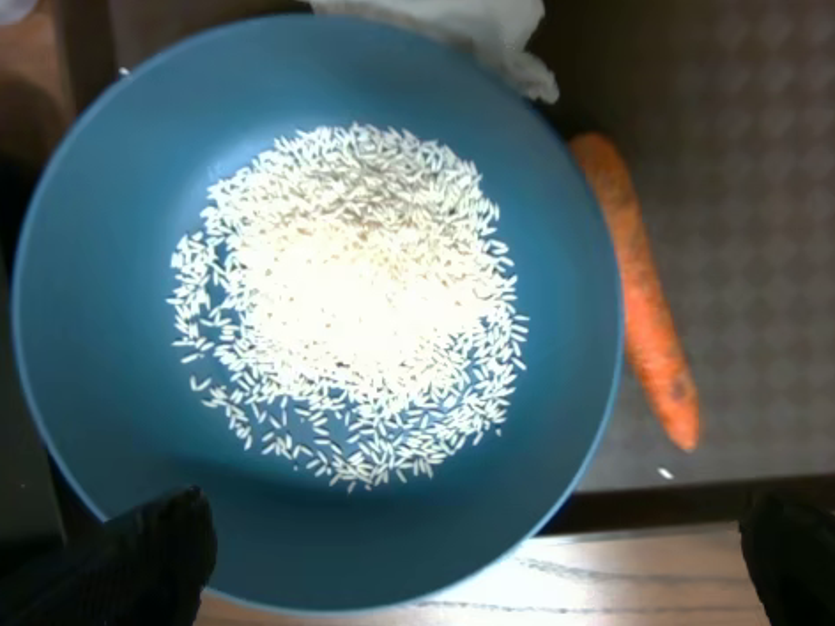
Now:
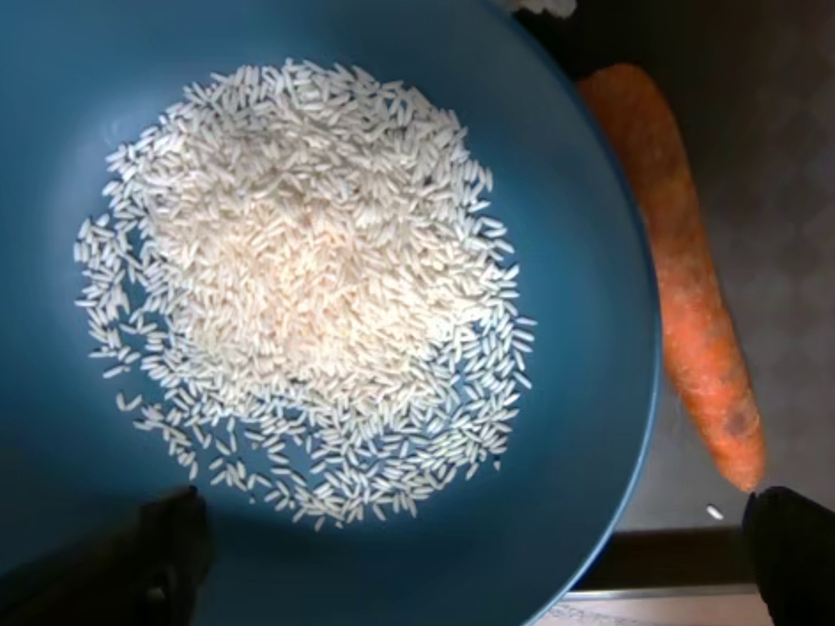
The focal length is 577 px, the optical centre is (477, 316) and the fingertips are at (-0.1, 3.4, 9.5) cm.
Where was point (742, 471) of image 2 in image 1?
[682, 430]
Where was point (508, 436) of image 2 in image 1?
[507, 408]
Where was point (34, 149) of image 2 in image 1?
[160, 180]
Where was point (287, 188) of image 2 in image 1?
[349, 213]
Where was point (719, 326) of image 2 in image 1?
[662, 315]
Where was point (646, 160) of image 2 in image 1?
[608, 195]
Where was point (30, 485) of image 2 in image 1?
[127, 443]
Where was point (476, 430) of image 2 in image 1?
[482, 405]
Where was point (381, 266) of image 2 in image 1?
[417, 272]
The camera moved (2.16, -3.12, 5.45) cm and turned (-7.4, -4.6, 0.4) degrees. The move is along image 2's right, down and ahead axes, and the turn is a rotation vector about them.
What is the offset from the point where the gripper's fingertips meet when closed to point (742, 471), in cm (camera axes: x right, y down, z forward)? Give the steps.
In image 1: (682, 430)
Lens distortion: small
Corrected for the turn = (682, 430) rotated by (7.4, 4.6, -0.4) degrees = (732, 355)
Disparity in y = 355 − 471 = -116 px
Pixels from centre = 355 − 316 = 39 px
Depth = (focal length × move down − pixels from centre × move ahead) ÷ disparity = (577 × (-3.12) − 39 × 5.45) ÷ (-116) = (-1800.24 − 212.55) ÷ (-116) = -2012.79 ÷ (-116) = 17.4 cm
Right of the camera = (x − centre x) × depth ÷ focal length = (742 − 477) × 17.4 ÷ 577 = 8.0 cm
Down from the camera = (y − centre y) × depth ÷ focal length = (471 − 316) × 17.4 ÷ 577 = 4.7 cm
From the fingertips = (right, down, depth) − fingertips = (8.0, 4.7, 17.4) − (-0.1, 3.4, 9.5) = (8.1, 1.3, 7.9) cm
Between the fingers? no
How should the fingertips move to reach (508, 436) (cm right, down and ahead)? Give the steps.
In image 1: (507, 408)
Lens distortion: small
Corrected for the turn = (507, 408) rotated by (7.4, 4.6, -0.4) degrees = (554, 333)
Disparity in y = 333 − 436 = -103 px
Pixels from centre = 333 − 316 = 17 px
Depth = (focal length × move down − pixels from centre × move ahead) ÷ disparity = (577 × (-3.12) − 17 × 5.45) ÷ (-103) = (-1800.24 − 92.65) ÷ (-103) = -1892.89 ÷ (-103) = 18.4 cm
Right of the camera = (x − centre x) × depth ÷ focal length = (508 − 477) × 18.4 ÷ 577 = 1.0 cm
Down from the camera = (y − centre y) × depth ÷ focal length = (436 − 316) × 18.4 ÷ 577 = 3.8 cm
From the fingertips = (right, down, depth) − fingertips = (1.0, 3.8, 18.4) − (-0.1, 3.4, 9.5) = (1.1, 0.4, 8.9) cm
Between the fingers? no
